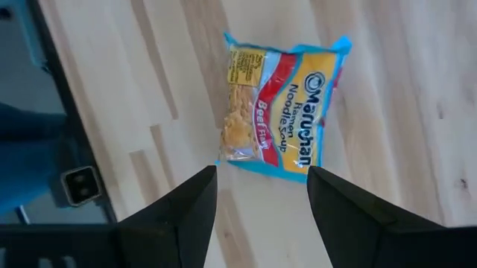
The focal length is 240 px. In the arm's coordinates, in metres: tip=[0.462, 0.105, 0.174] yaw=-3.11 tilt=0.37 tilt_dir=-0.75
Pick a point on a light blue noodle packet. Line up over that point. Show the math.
Light blue noodle packet: pixel (283, 138)
Where the gripper would land: (288, 141)
Error right in the image ≈ -0.005 m
Error up in the image ≈ 0.003 m
Image right, in the arm's axes = (cos(yaw), sin(yaw)) = (cos(-3.11), sin(-3.11)) = (-1.000, -0.032)
Image up, in the arm's axes = (-sin(yaw), cos(yaw)) = (0.032, -1.000)
Move = error right × image right + error up × image up = -0.005 × (-1.000, -0.032) + 0.003 × (0.032, -1.000) = (0.005, -0.003) m
New position = tip + move = (0.462, 0.105) + (0.005, -0.003) = (0.467, 0.102) m
Distance to move = √(0.005² + (-0.003)²) = 0.006 m
Lined up to begin with (within 0.02 m)? 0.006 < 0.02, so yes
